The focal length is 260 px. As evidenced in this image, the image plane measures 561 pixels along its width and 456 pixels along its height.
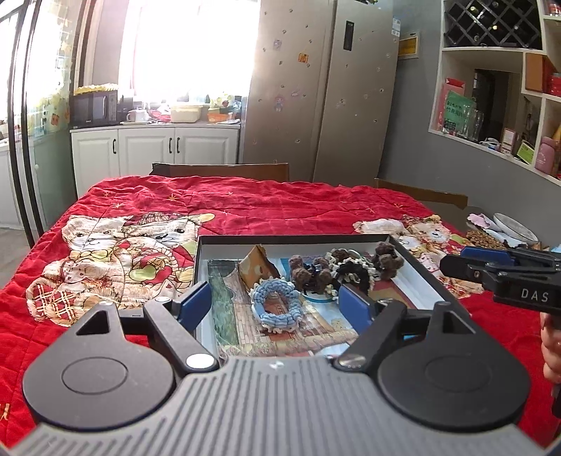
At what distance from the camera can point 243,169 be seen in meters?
0.87

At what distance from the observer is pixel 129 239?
15.33 inches

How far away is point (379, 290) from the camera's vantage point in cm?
34.3

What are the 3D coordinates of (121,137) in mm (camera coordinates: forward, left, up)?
(1575, 1129, 619)

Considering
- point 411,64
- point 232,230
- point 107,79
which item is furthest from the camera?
point 107,79

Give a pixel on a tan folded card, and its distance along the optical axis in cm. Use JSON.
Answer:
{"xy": [258, 265], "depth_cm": 30.6}

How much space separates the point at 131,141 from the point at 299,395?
1.98 metres

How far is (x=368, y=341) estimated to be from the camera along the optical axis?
6.9 centimetres

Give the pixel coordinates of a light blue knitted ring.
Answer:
(277, 304)

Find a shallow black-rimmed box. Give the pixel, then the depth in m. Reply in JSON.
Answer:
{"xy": [302, 239], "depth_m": 0.395}

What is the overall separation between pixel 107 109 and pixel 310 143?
58.10 inches

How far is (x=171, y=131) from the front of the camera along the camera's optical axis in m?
1.65

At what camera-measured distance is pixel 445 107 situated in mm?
1084

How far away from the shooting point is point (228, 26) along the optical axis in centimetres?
171.6

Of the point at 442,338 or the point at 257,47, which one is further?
the point at 257,47

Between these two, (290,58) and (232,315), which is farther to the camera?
(290,58)

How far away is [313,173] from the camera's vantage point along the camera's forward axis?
1589 millimetres

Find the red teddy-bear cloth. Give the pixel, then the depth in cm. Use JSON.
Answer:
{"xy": [245, 203], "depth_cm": 56.6}

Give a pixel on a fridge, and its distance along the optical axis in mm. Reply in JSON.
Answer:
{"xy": [323, 88], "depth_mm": 1366}

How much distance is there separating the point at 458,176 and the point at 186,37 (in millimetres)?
2258

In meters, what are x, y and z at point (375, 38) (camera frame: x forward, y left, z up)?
(1.247, -0.608, 1.153)

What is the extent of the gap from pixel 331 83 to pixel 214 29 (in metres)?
1.23
